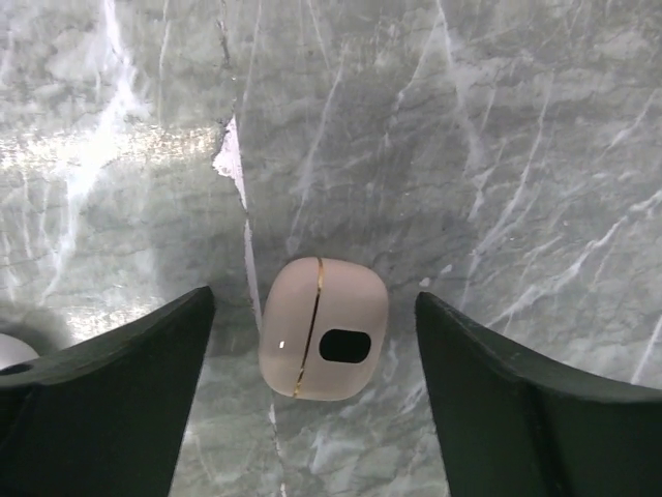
depth from camera for the spot at (570, 357)
Roughly is fine. Don't use digits. one hundred eighty-nine millimetres
depth from camera for the spot at (144, 16)
Roughly is fine. Don't use digits. one hundred twenty-nine millimetres
depth from camera for the spot at (152, 214)
Roughly is fine. Don't use digits. one hundred forty-four millimetres
depth from camera for the spot at (620, 177)
Roughly is fine. Don't use digits. one hundred seventy-two millimetres
